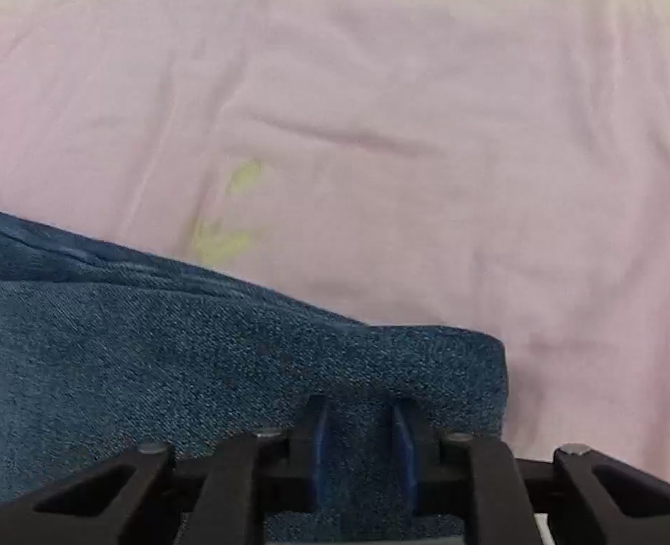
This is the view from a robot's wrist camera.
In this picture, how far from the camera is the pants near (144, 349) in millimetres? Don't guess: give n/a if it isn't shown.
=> 165 millimetres
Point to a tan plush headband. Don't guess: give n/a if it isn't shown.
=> n/a
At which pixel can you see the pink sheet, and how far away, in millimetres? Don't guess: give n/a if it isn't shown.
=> (512, 93), 229 millimetres
